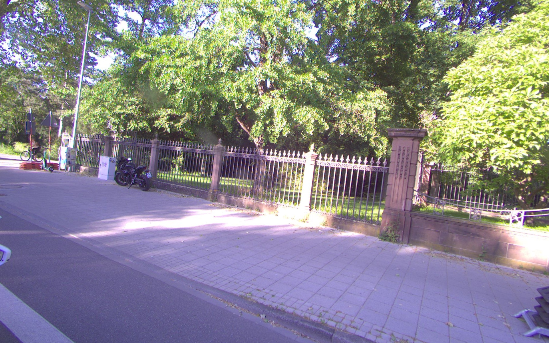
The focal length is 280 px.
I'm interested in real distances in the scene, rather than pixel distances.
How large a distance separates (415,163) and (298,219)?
3.47m

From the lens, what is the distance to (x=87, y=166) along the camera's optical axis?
17941mm

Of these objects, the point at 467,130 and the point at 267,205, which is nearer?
the point at 467,130

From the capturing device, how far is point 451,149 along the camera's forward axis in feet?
17.9

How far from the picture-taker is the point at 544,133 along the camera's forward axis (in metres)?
4.58

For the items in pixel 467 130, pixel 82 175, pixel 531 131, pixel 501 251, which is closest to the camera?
pixel 531 131

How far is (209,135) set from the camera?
94.1 feet

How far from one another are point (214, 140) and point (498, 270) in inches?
1067

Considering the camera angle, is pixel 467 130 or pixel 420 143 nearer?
pixel 467 130

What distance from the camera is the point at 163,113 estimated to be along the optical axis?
17.6m

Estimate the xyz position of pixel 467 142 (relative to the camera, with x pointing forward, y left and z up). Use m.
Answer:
(5.27, -3.59, 0.66)

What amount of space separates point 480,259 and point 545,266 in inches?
42.0

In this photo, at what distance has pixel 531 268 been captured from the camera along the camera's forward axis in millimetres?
5754

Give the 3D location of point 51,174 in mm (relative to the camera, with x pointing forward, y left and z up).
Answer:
(13719, 10897, 237)

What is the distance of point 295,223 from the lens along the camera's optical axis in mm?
8130

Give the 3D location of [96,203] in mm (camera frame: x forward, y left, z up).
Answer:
(8258, 5255, -670)

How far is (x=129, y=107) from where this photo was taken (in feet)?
53.5

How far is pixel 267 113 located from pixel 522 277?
781 centimetres

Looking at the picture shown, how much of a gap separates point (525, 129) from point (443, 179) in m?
25.4

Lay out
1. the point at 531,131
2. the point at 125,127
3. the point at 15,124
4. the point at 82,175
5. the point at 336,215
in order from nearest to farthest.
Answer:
the point at 531,131 < the point at 336,215 < the point at 82,175 < the point at 125,127 < the point at 15,124

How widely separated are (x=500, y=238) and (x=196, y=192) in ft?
30.1

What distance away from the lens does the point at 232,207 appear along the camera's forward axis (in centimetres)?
936

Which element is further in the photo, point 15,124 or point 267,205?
point 15,124
